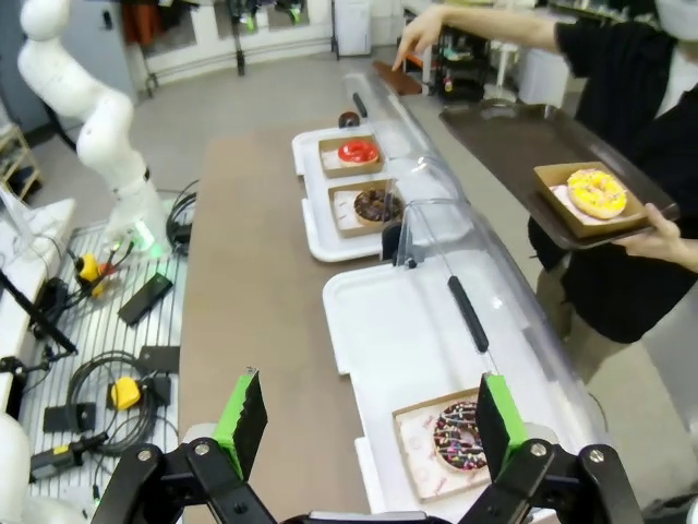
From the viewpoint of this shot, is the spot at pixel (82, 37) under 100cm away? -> no
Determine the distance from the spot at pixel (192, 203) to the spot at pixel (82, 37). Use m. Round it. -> Approximately 3.35m.
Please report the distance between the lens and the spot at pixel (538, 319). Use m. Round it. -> Maybe 0.57m.
